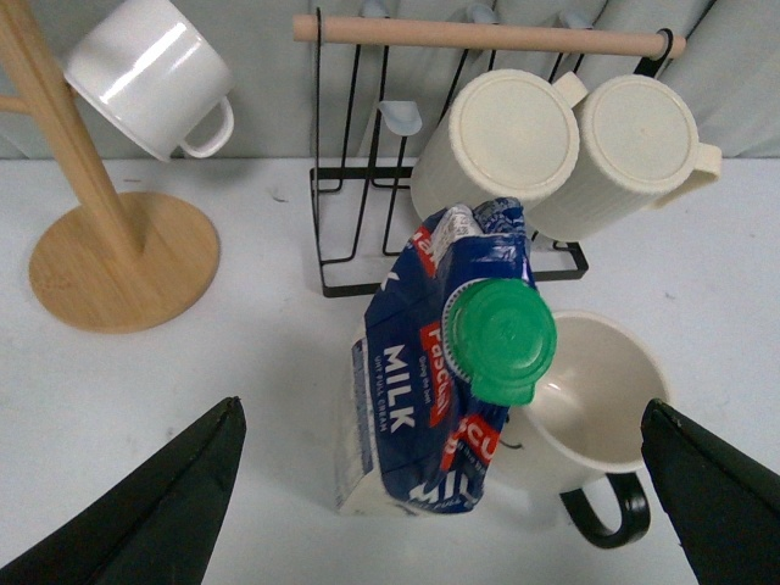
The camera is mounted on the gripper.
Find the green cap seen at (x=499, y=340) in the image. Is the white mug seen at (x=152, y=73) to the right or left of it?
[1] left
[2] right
[1] left

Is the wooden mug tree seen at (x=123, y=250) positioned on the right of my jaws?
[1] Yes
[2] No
[2] No

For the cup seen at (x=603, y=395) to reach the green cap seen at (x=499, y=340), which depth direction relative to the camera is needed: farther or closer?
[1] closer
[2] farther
[1] closer

